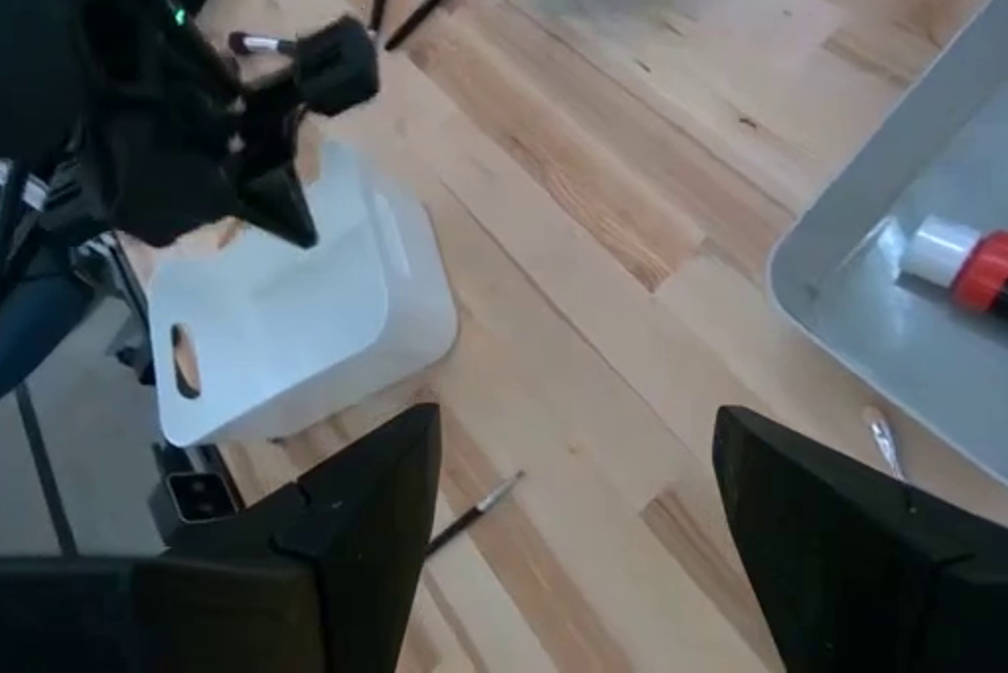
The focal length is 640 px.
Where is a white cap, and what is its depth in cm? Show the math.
Pixel: (941, 245)
Edge pixels: (925, 279), (954, 223)
Size in the image = √((954 - 925)² + (279 - 223)²) = 63 px
Real size ≈ 2.6 cm
Depth = focal length · real size / size in the image = 640 · 2.6 / 63 = 26.4 cm
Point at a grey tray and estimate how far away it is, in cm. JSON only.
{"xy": [1007, 149], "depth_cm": 28.9}
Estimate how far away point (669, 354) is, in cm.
34.6
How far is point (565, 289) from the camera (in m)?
0.383
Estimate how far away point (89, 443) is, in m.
2.023
